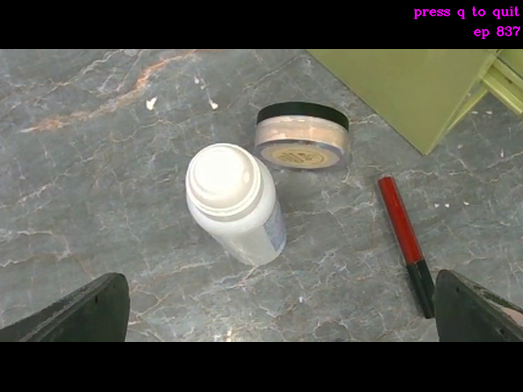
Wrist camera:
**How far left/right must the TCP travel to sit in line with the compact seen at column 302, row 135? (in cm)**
Right by 1.3 cm.

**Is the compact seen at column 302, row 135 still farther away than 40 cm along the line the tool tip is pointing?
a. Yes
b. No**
b

